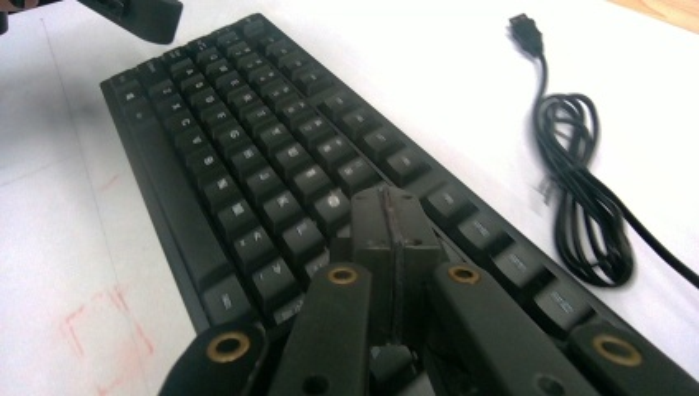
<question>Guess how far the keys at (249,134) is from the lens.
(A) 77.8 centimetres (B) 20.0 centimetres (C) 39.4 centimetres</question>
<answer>B</answer>
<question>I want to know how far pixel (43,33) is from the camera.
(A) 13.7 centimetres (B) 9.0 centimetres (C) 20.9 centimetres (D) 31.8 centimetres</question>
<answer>D</answer>
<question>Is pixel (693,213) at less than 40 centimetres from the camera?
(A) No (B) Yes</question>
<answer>B</answer>
